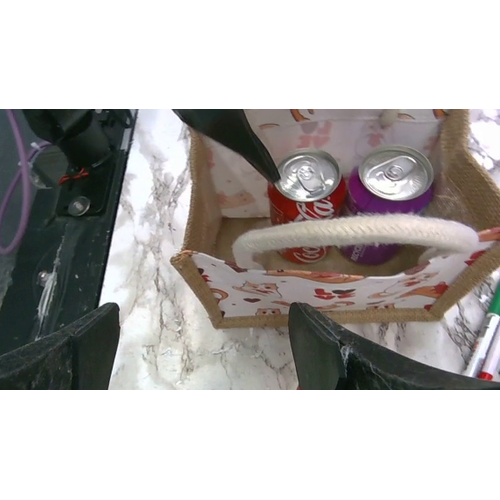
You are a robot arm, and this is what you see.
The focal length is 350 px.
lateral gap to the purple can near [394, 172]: 145mm right.
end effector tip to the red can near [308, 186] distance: 169mm.
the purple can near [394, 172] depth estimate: 268mm.
